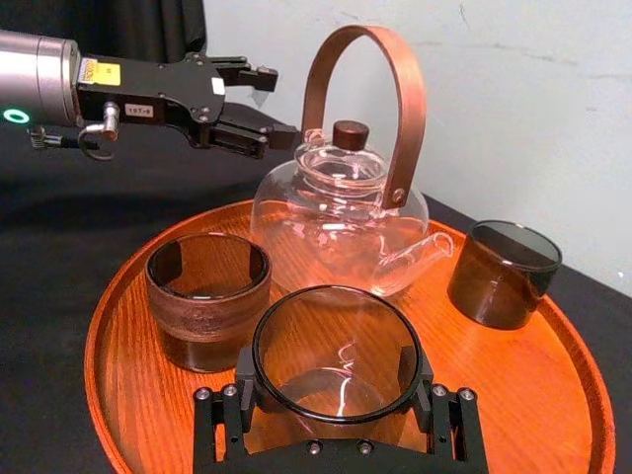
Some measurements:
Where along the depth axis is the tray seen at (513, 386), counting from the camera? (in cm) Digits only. 25.0
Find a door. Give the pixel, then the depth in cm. Can't see any door
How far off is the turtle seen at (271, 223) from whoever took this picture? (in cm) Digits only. Turtle not found
